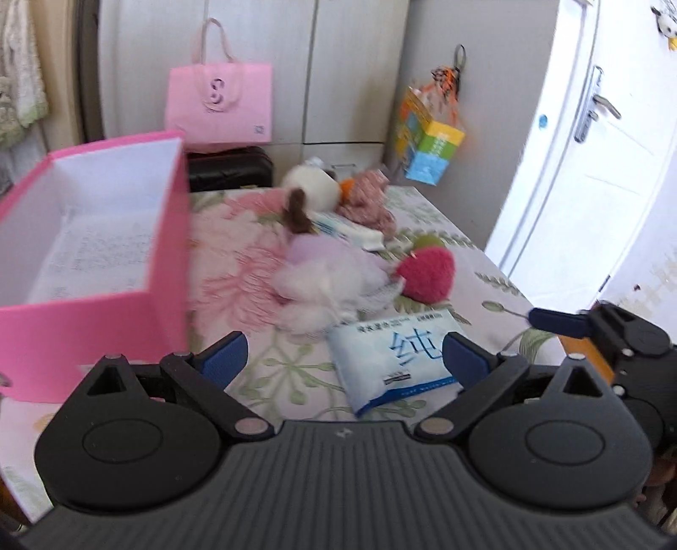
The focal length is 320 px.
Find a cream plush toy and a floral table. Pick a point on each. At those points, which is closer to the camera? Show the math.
Cream plush toy: at (313, 191), depth ≈ 36.4 cm
Floral table: at (262, 364), depth ≈ 23.4 cm
Compare the depths: 23.4 < 36.4
Closer: floral table
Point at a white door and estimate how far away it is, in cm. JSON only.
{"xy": [601, 148], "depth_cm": 62.5}
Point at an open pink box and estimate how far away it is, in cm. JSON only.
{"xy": [97, 254], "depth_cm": 28.8}
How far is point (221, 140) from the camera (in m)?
0.809
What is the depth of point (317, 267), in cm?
24.3
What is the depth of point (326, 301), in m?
0.239
